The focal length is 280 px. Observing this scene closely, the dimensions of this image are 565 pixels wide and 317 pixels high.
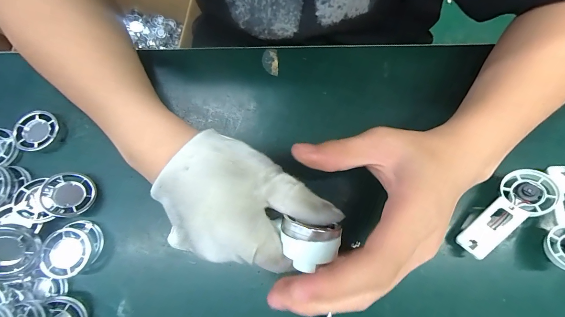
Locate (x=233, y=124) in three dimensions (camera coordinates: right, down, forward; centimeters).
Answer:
(-4.8, -3.4, 27.4)

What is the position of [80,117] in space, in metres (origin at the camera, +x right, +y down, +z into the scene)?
(-0.199, -0.041, 0.273)

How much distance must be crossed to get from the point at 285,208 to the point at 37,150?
24.1 centimetres

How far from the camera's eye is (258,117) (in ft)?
0.908

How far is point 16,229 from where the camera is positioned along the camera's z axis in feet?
0.693

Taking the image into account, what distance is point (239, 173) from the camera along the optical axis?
0.177 metres

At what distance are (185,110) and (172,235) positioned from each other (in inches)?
5.05

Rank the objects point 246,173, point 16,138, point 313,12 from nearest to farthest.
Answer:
point 246,173 → point 16,138 → point 313,12

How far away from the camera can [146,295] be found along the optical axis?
0.243 m

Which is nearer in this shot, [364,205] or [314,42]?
[364,205]

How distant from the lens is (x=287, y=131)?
274 mm

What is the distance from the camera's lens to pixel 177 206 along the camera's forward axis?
17.9 centimetres

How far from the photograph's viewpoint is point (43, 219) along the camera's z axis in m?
0.232

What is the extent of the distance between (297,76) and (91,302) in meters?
0.276

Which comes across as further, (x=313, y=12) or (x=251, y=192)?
(x=313, y=12)

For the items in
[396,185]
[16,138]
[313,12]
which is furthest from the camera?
[313,12]

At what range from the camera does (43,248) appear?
0.720 feet

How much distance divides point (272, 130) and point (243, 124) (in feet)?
0.099

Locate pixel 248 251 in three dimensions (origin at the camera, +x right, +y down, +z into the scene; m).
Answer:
(-0.020, 0.056, 0.167)

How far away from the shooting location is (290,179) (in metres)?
0.189

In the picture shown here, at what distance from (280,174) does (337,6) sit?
0.794 feet

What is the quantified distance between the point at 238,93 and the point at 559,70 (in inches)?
10.71

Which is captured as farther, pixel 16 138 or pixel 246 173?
pixel 16 138
